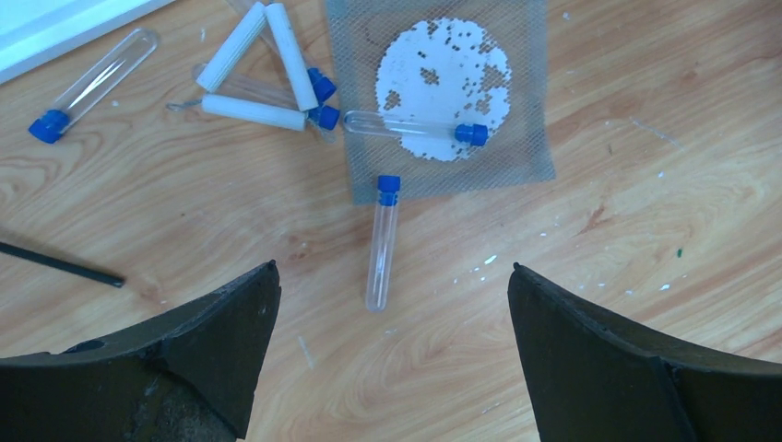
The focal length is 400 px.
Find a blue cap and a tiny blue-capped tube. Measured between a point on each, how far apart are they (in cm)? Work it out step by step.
Blue cap: pixel (47, 126), depth ~ 21.5 cm
Tiny blue-capped tube: pixel (389, 183), depth ~ 22.5 cm
Difference in the image plane ~ 18.9 cm
Depth difference = 22.5 - 21.5 = 1.0 cm
Distance = sqrt(difference in the image plane**2 + depth difference**2) = sqrt(18.9**2 + 1.0**2) = 18.9 cm
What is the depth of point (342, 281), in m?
0.25
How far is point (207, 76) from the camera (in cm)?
20.9
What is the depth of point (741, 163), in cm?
26.7
